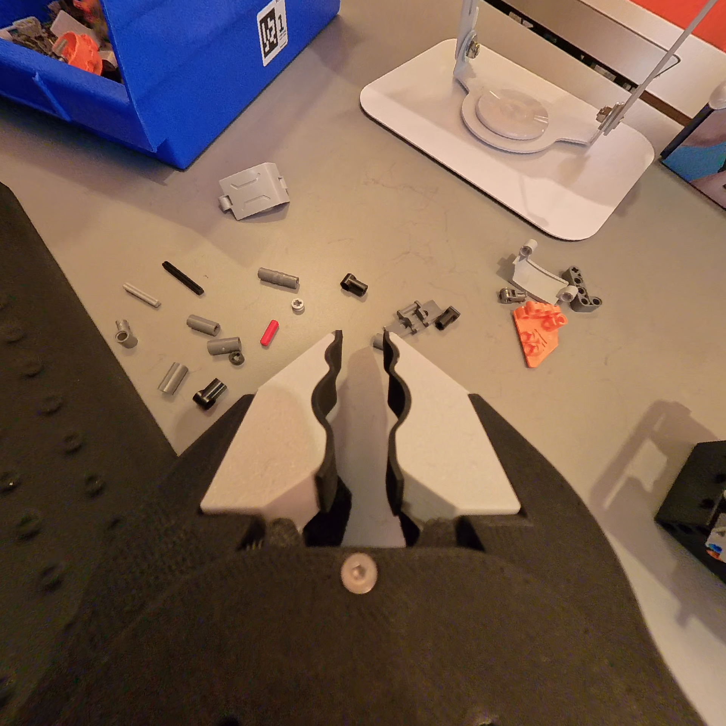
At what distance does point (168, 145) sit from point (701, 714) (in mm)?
402

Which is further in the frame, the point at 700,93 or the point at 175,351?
the point at 700,93

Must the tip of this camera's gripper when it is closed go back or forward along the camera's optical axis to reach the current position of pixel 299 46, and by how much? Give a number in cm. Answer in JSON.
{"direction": "forward", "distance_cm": 12.0}

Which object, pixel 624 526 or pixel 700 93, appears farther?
pixel 700 93

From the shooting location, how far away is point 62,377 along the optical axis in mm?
142

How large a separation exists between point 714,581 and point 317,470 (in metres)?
0.214

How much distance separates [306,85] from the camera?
266mm

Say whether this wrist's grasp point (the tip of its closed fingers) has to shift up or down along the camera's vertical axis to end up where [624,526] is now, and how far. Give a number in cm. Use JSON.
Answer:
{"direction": "down", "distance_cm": 9.8}

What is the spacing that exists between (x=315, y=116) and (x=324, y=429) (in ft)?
0.924

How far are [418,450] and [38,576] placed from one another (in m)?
0.150

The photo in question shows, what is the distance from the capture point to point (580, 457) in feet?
0.546

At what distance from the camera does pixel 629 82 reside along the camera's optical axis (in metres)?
0.314

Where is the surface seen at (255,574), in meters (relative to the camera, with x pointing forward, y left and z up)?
(0.049, 0.017, -0.034)

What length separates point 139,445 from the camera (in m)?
0.139

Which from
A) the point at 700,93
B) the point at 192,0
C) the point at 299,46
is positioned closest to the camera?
the point at 192,0

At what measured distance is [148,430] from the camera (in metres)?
0.147

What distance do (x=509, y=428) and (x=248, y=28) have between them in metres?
0.307

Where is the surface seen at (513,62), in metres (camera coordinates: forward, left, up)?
(0.305, -0.151, 0.301)

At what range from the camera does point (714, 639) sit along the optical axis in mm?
140

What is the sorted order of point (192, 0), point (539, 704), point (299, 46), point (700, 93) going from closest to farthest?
point (539, 704), point (192, 0), point (299, 46), point (700, 93)

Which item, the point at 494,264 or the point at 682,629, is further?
the point at 494,264

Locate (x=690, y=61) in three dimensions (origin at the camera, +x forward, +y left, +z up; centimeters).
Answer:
(33.6, -36.2, 33.3)

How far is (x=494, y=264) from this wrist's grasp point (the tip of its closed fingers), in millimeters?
121

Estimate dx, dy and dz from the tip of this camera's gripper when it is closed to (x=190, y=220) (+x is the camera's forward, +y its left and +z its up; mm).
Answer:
(51, 116, 81)

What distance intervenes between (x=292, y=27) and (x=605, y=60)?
326 millimetres

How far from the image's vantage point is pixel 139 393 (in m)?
0.160

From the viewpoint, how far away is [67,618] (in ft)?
0.357
